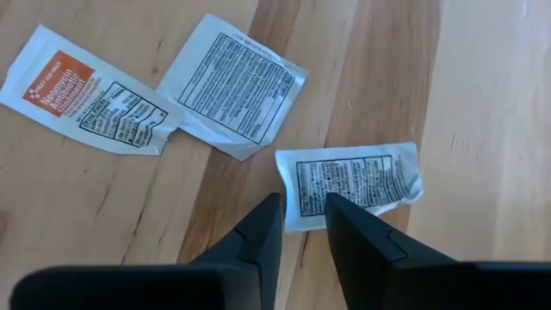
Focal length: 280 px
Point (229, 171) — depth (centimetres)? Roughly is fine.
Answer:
11 cm or so.
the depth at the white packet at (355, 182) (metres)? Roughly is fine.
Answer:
Roughly 0.12 m from the viewpoint.
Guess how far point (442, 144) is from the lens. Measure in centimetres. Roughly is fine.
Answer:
Its depth is about 13 cm.
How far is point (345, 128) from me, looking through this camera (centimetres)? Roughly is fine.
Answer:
I'd estimate 12 cm.
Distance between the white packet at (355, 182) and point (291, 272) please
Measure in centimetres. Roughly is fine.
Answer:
Close to 4 cm.
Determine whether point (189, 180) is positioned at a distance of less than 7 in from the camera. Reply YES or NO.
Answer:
YES
